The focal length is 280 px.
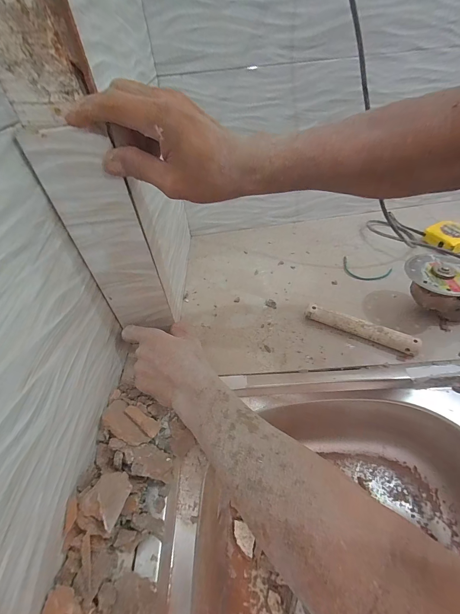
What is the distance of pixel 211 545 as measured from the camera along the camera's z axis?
31.3 centimetres

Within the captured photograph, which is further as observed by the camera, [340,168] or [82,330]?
[82,330]

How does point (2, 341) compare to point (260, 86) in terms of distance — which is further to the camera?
point (260, 86)

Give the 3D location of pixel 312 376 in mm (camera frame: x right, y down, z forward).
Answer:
(114, 97, 388)

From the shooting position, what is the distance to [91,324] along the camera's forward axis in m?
0.342

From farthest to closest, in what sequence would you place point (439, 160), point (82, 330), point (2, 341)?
1. point (82, 330)
2. point (439, 160)
3. point (2, 341)

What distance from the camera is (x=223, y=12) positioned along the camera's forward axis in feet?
1.430

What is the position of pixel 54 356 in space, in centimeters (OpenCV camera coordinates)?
(-17.1, 4.9, 27.4)

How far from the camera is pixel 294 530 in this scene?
17.3 centimetres

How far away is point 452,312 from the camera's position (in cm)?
42.0

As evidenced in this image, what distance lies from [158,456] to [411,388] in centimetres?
33.3

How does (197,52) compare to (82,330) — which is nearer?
(82,330)

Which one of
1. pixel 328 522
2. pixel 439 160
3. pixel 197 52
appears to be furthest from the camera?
pixel 197 52

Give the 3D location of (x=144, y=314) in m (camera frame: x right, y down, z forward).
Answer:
(-0.124, 0.011, 0.409)

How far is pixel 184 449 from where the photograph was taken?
324 millimetres

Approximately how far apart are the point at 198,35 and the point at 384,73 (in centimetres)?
34.4

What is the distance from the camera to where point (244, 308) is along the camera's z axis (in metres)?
0.493

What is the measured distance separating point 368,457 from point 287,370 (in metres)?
0.189

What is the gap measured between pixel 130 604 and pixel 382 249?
0.659 m

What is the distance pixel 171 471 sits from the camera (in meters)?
0.299

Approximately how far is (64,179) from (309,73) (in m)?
0.480

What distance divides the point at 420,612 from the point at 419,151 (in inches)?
12.05

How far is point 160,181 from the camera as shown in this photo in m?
0.251
